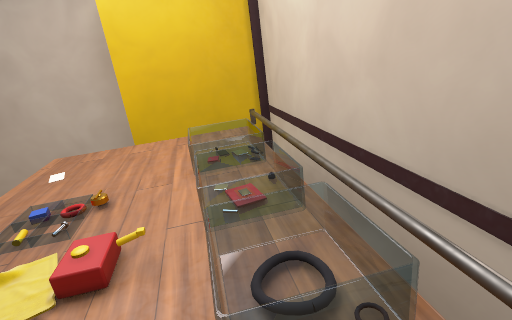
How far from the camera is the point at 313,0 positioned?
132.8 centimetres

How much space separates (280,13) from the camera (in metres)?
1.78

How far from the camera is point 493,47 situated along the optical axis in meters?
0.60

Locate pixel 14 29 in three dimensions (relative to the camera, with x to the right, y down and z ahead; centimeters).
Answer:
(-186.1, -100.6, 223.7)

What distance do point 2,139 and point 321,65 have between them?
2680mm

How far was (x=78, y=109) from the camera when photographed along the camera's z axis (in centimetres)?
250.0

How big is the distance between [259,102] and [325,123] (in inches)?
44.71

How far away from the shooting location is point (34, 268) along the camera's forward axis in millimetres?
695

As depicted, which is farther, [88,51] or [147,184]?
[88,51]

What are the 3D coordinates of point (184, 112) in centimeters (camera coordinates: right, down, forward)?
(-58.7, -39.0, 238.3)

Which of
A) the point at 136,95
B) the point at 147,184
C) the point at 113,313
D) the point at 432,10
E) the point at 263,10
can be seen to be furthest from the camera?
the point at 136,95

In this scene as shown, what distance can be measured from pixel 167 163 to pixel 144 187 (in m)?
0.26

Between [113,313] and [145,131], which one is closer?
[113,313]

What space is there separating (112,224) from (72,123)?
2.09m

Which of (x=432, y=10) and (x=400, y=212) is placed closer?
(x=400, y=212)

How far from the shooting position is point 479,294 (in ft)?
2.44

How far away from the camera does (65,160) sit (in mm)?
1632

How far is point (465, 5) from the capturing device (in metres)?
0.64

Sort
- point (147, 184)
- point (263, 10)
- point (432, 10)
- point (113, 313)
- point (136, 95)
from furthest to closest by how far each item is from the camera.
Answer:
1. point (136, 95)
2. point (263, 10)
3. point (147, 184)
4. point (432, 10)
5. point (113, 313)

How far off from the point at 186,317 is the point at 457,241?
72.0 cm

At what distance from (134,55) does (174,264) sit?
197.5cm

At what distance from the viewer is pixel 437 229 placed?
84.4 centimetres

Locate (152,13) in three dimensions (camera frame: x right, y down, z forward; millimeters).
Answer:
(-757, -1071, 2122)
